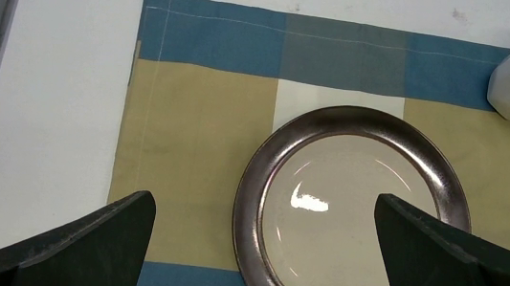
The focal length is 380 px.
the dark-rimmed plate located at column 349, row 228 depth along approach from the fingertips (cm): 9.2
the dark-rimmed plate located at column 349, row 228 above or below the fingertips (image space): below
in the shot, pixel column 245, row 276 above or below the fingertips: below
